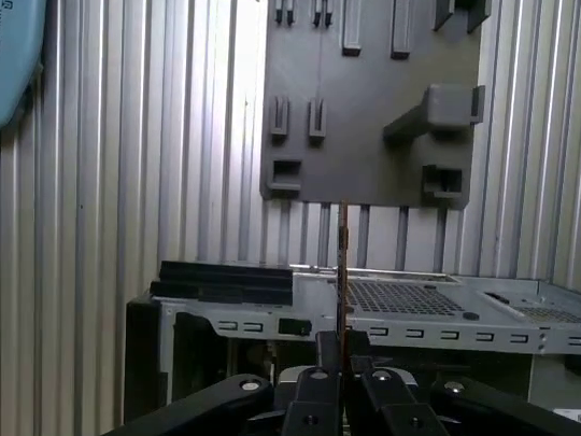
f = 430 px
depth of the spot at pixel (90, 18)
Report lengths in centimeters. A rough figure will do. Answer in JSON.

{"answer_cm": 41}

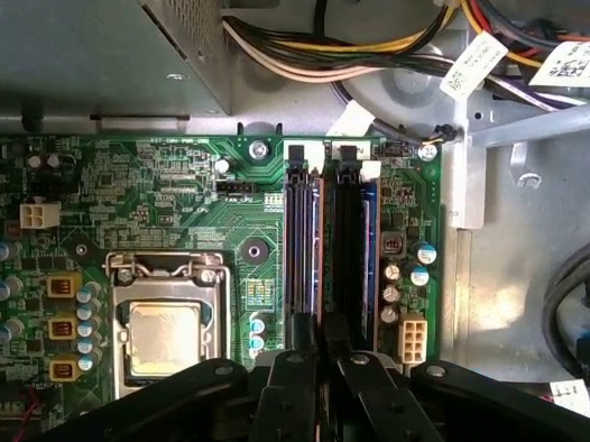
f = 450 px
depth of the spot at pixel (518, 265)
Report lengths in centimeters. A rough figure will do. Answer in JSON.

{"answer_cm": 21}

